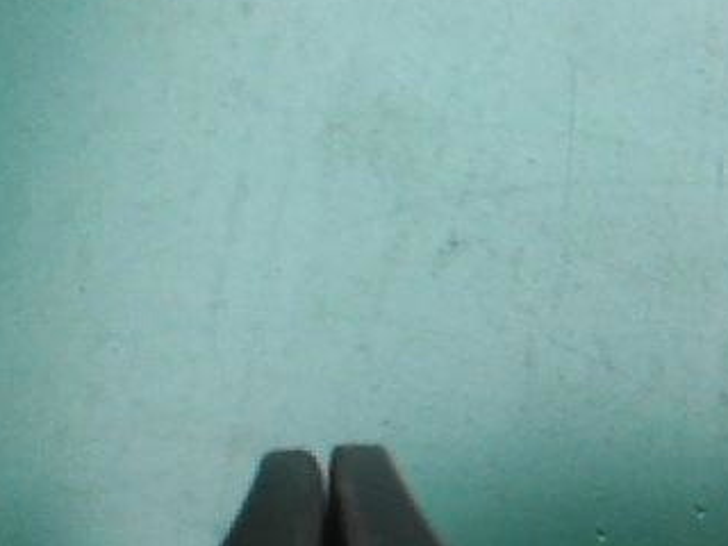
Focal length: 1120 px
The picture puts point (x=255, y=283) at a depth of 27 centimetres.
In this image, the depth of point (x=676, y=508) is roughly 29 centimetres.
The straight-line distance between point (x=180, y=472) and point (x=726, y=265) is 16 centimetres.
From the viewpoint, point (x=726, y=265) is farther than point (x=180, y=472) by approximately 6 centimetres.
